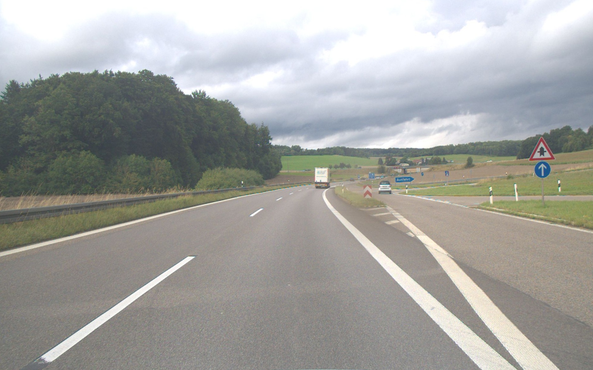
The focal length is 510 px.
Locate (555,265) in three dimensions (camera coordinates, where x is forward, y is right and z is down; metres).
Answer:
(9.19, 4.70, 1.40)

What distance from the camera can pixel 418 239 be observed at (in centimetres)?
1350

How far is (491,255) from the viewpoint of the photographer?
10587 mm

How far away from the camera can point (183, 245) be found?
12.1 metres

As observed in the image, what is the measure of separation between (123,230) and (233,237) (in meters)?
3.98

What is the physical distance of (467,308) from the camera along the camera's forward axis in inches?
246

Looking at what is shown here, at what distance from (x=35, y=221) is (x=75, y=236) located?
1.06 metres

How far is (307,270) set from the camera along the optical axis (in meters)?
8.90

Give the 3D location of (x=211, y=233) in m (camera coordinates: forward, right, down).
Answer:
(14.82, -2.46, 1.35)

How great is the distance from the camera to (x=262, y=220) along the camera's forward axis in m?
20.0

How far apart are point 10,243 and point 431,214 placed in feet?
56.4

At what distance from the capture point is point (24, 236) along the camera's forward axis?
12026 millimetres

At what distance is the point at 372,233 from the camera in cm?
1514

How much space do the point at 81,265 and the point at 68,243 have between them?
3.78 meters

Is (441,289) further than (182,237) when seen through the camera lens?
No

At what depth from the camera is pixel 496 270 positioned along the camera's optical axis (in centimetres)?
877

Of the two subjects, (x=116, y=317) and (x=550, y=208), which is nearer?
(x=116, y=317)

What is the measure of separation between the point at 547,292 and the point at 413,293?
1.88 m

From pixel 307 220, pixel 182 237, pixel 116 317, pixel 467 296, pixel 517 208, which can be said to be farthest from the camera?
pixel 517 208

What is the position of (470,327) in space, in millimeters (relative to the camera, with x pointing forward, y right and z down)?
(5352, 1834, 1439)

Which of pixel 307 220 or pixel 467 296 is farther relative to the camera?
pixel 307 220

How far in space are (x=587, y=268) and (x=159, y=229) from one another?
1172cm

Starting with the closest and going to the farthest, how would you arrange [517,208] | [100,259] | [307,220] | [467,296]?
[467,296], [100,259], [307,220], [517,208]
